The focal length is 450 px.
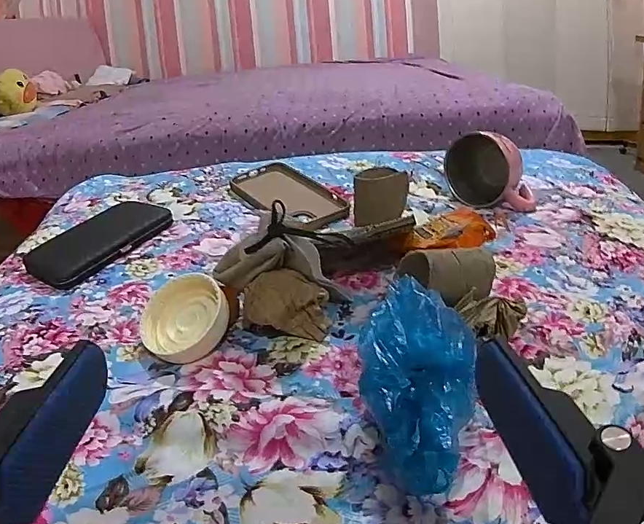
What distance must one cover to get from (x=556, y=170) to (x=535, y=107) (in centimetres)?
72.6

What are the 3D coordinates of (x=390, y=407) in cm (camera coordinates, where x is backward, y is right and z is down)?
(-19.0, 3.0, 6.4)

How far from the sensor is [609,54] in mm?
2246

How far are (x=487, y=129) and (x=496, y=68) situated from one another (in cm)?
155.2

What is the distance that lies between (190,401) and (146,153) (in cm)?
100.8

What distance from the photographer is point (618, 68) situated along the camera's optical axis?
89.72 inches

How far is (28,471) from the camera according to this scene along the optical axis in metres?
0.07

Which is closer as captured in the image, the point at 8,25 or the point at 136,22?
the point at 8,25

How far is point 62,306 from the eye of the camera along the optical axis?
1.043 ft

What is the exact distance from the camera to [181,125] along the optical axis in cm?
110.5

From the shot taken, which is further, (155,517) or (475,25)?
(475,25)

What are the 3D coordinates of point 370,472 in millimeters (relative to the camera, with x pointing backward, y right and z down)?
(-196, 24, 100)

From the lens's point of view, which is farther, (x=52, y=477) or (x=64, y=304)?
(x=64, y=304)

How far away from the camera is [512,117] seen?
108.6 cm

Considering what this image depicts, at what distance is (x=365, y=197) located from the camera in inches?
15.97

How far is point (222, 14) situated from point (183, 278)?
2.96 meters

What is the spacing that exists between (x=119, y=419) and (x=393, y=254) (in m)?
0.24

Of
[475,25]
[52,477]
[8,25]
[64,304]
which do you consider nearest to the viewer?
[52,477]

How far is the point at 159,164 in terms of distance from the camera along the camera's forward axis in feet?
3.62

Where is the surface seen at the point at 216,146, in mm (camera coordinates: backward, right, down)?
(-1093, -267, -290)

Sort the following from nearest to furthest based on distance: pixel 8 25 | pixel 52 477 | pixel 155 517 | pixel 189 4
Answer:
pixel 52 477
pixel 155 517
pixel 8 25
pixel 189 4

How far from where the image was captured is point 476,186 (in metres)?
0.46

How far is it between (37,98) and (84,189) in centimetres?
170.6
